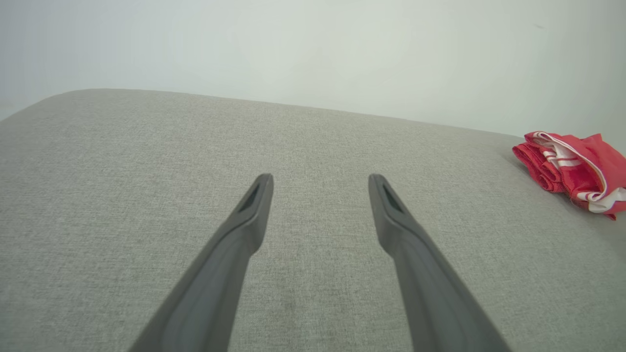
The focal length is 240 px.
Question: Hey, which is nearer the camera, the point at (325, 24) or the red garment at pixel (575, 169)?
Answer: red garment at pixel (575, 169)

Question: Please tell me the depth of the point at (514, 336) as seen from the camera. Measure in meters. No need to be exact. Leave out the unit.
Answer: 0.18

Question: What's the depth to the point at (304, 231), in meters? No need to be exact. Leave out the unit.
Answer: 0.21

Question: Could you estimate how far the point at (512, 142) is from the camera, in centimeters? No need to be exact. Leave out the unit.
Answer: 47

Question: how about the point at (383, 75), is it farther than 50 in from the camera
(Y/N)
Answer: N

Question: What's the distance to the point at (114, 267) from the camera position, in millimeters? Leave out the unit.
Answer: 161

